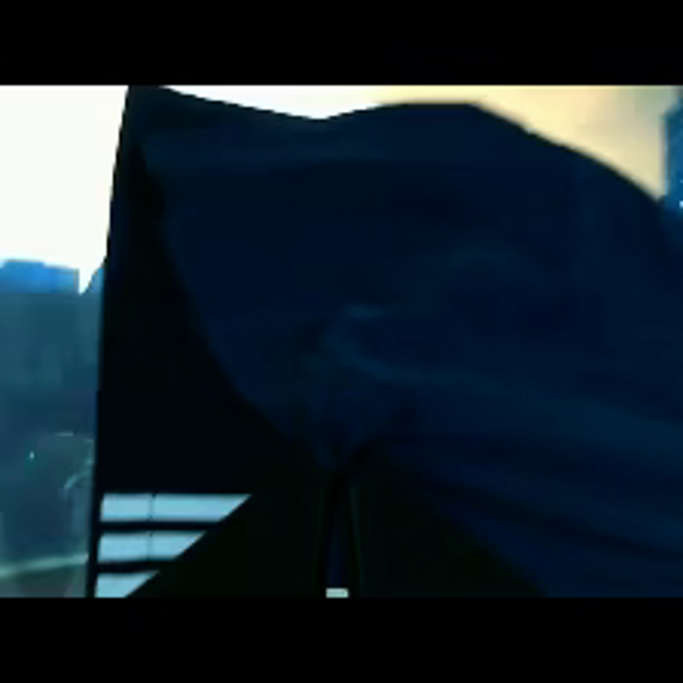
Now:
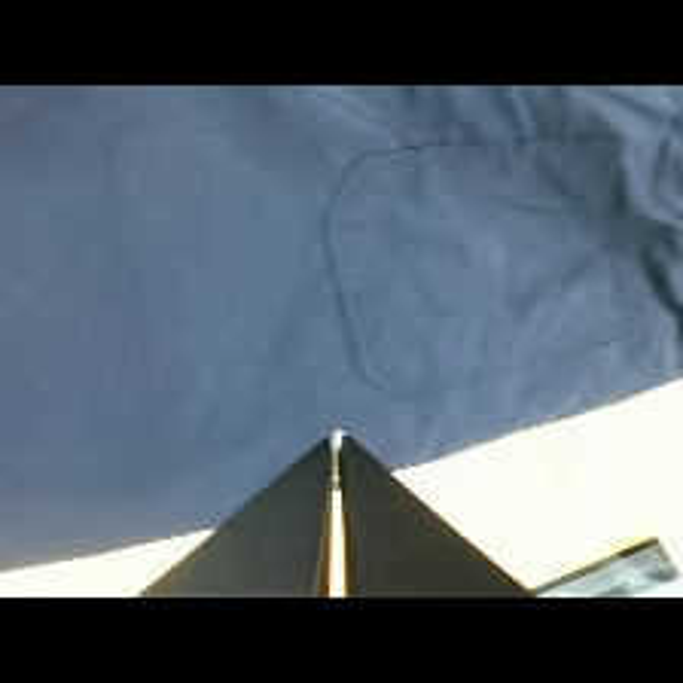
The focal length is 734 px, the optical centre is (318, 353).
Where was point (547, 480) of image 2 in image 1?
out of view
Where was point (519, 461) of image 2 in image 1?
out of view
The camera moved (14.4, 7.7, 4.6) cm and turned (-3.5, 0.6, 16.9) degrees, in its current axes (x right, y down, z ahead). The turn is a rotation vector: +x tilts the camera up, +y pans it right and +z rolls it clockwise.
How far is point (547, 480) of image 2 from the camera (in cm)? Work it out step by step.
Same point in image 1: out of view, so can't triangulate
Depth: about 38.1 cm
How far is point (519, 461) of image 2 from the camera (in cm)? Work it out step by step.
Same point in image 1: out of view, so can't triangulate
Depth: about 37.5 cm
